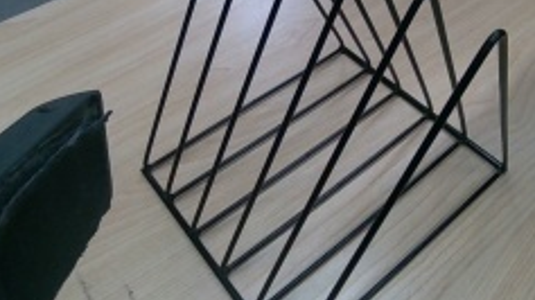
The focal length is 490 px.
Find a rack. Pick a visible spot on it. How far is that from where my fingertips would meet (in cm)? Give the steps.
Where the fingertips would meet: at (319, 113), depth ≈ 11.4 cm
Rack: at (384, 170), depth ≈ 33.4 cm
Ahead = object depth − fingertip depth = 33.4 − 11.4 = 22.0 cm
Right of the fingertips ≈ 6.3 cm
Down from the fingertips ≈ 5.3 cm
Straight-line distance = √(ahead² + right² + down²) = √(22.0² + 6.3² + 5.3²) = 23.5 cm
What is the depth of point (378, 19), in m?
0.44
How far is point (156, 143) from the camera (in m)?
0.35
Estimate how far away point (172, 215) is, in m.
0.31
